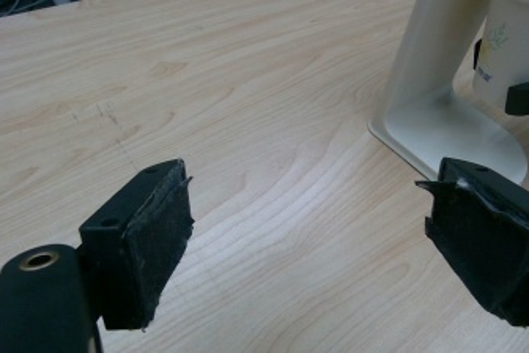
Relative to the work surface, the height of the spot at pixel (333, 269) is 0.0 cm.
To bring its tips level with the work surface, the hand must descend 13.3 cm.
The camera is 21.6 cm above the work surface.
